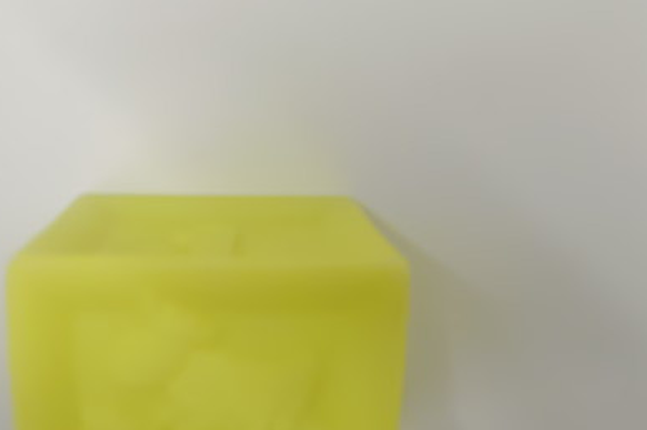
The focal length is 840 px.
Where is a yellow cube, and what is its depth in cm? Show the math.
Pixel: (208, 341)
Endpoints: (15, 404), (398, 404)
Size in pixels = 398 − 15 = 383 px
Physical size ≈ 5.4 cm
Distance = focal length × physical size ÷ size in pixels = 840 × 5.4 ÷ 383 = 11.8 cm
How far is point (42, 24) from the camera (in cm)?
15.4
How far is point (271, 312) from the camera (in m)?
0.116
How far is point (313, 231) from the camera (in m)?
0.135
